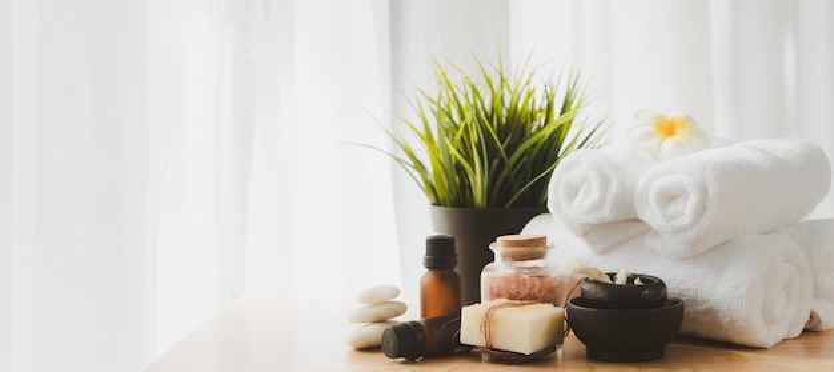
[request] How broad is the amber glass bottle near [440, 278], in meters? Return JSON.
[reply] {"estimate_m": 0.04}
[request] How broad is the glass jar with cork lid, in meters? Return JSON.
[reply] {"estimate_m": 0.08}
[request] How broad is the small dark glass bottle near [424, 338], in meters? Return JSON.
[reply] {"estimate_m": 0.03}
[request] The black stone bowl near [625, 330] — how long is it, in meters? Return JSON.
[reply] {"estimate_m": 0.10}
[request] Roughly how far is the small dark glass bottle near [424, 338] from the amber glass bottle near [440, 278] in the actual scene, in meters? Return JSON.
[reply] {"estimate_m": 0.12}
